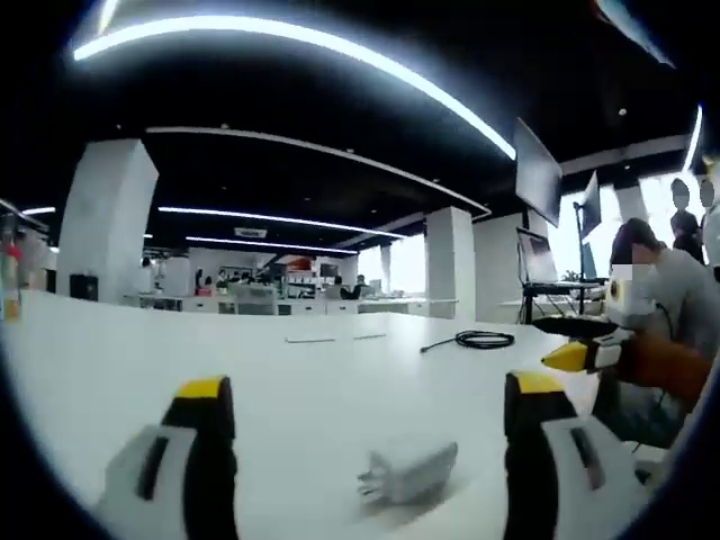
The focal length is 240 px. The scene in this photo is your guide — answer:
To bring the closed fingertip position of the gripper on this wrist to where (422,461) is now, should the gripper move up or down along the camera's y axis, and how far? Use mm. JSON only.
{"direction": "down", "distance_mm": 54}

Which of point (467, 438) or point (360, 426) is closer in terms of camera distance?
point (467, 438)

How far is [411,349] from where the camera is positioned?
1.661ft

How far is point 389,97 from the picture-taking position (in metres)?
2.014

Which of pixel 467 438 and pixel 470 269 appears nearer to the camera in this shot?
pixel 467 438

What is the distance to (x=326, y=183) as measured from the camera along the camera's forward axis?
12.743 ft

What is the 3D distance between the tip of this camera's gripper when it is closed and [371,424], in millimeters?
123

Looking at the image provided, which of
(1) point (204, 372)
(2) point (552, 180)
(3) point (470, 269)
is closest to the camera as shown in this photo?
(1) point (204, 372)

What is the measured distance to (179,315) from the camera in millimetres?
787

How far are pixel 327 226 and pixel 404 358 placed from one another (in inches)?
219.92

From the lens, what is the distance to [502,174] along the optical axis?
3342 millimetres

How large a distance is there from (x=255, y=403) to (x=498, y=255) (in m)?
5.588

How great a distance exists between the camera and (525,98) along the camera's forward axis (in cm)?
158.8

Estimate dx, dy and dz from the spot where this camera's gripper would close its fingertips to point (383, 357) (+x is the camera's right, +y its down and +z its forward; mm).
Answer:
(37, 124, 324)

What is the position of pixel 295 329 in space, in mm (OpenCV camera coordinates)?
(-236, 200, 754)

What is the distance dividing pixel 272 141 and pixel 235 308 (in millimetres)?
2137

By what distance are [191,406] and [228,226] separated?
6.330 meters

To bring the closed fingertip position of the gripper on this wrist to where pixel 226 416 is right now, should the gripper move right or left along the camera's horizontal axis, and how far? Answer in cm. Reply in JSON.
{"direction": "left", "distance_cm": 5.5}

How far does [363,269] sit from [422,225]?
1874 millimetres

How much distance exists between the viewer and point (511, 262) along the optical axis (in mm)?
4498

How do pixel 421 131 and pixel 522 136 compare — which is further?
pixel 421 131

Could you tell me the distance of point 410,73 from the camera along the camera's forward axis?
1366 mm

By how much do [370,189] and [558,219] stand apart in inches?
139.12

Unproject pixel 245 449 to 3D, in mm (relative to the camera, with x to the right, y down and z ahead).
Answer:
(-96, 145, 131)

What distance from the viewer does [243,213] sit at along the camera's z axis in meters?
4.489

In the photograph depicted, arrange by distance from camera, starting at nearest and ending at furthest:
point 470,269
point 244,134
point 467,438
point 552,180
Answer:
point 467,438
point 552,180
point 244,134
point 470,269

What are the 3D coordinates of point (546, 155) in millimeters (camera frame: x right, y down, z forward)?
(874, -549, 800)
